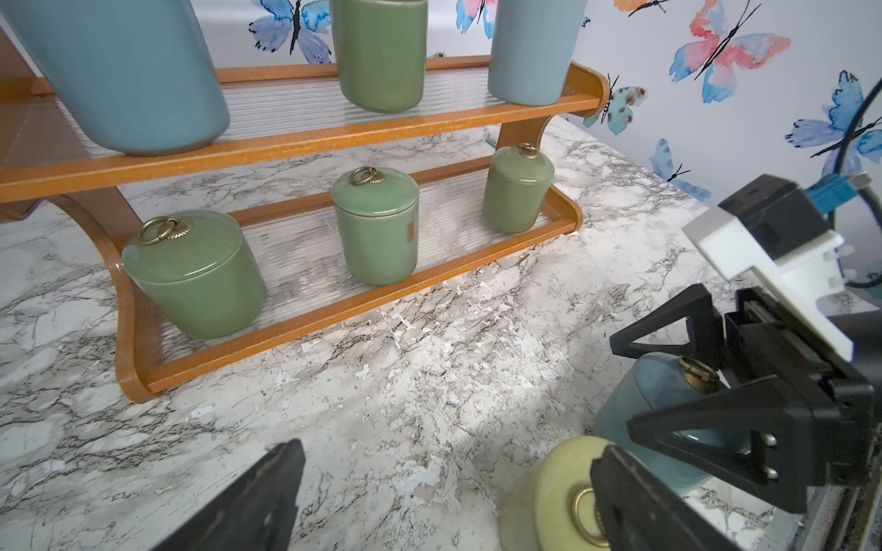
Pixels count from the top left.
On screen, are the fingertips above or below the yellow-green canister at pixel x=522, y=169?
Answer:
below
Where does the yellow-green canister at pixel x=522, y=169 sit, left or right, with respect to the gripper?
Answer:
right
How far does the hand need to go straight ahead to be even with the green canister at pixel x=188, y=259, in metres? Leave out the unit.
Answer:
0.139
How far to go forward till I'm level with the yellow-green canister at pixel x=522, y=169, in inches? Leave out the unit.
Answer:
11.9
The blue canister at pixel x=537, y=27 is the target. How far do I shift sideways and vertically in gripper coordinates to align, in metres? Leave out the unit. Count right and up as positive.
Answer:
0.080, 0.150
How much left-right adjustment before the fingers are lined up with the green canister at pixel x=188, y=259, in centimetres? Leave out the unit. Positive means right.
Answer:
-18.2
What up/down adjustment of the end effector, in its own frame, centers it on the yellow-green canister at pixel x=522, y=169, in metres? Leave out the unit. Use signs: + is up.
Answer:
0.035
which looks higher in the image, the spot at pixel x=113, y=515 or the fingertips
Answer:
the fingertips
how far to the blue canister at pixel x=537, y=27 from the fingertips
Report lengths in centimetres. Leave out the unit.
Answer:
31.9
